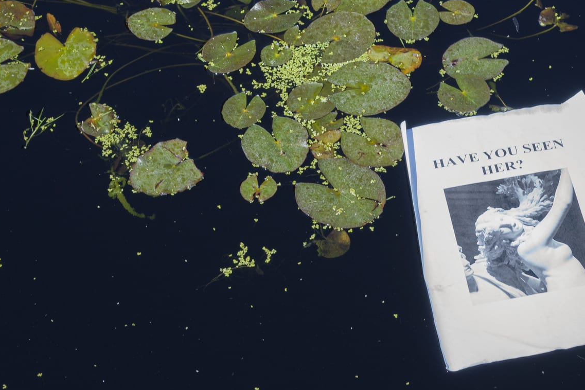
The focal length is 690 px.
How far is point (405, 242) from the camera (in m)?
0.725
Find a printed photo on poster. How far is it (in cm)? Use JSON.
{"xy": [521, 237], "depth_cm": 72.6}
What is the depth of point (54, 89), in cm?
76.9
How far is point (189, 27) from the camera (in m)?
0.793
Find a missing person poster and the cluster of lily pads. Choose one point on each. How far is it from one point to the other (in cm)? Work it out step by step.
Missing person poster: pixel (524, 234), depth ≈ 72.7 cm
Cluster of lily pads: pixel (284, 78), depth ≈ 77.1 cm
Gap in the image plane ≈ 30.2 cm
Depth gap = 77.1 - 72.7 = 4.4 cm
Total distance = √(gap in the image plane² + depth gap²) = √(30.2² + 4.4²) = 30.5 cm
